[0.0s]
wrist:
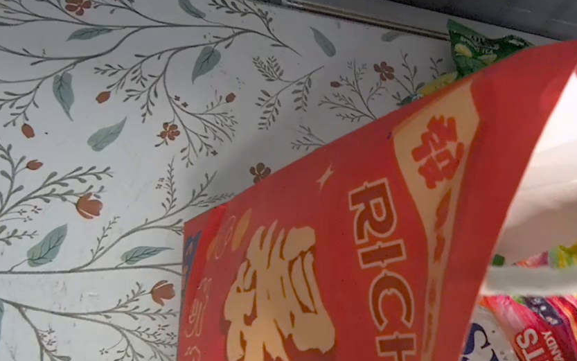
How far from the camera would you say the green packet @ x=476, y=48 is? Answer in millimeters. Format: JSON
{"answer_mm": 406}
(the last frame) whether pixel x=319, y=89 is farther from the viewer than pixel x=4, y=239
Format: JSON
{"answer": true}
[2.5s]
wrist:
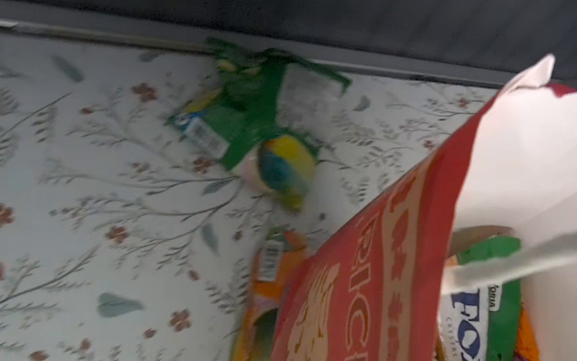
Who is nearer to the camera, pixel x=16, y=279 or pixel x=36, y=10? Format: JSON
{"answer": "pixel x=16, y=279"}
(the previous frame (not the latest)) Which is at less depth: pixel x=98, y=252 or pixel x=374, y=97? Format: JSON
{"answer": "pixel x=98, y=252"}
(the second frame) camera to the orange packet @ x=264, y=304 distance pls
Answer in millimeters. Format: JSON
{"answer_mm": 390}
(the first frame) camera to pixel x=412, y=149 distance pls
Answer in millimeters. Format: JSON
{"answer_mm": 96}
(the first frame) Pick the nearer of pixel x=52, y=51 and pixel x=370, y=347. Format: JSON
{"answer": "pixel x=370, y=347"}
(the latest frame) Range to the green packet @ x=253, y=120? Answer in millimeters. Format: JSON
{"answer_mm": 434}
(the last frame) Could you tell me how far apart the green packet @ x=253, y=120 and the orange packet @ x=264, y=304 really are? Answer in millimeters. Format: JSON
{"answer_mm": 149}
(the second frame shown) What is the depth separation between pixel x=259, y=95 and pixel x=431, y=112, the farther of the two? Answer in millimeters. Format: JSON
{"answer_mm": 124}
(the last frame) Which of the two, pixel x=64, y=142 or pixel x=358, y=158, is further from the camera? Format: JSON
{"answer": "pixel x=358, y=158"}
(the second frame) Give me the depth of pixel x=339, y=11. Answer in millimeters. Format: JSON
{"answer_mm": 534}
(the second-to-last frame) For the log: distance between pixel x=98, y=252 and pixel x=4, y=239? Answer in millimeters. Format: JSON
{"answer_mm": 54}
